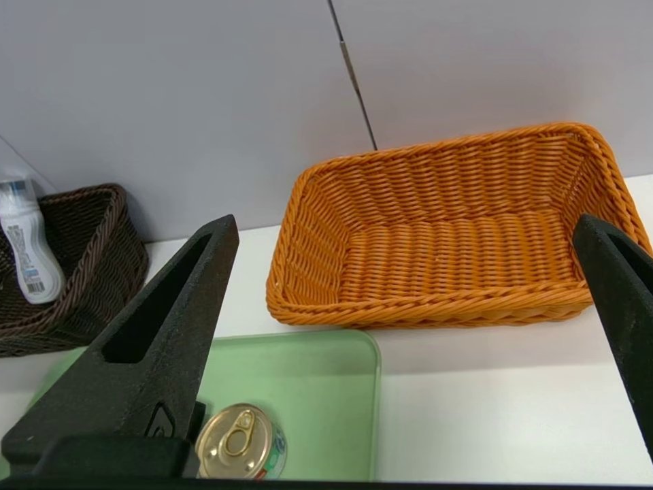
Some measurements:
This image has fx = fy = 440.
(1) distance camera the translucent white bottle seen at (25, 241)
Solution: Approximately 55.0 cm.
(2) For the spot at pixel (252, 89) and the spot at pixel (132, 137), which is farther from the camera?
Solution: The spot at pixel (132, 137).
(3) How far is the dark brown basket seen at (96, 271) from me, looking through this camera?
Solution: Approximately 48.6 cm.
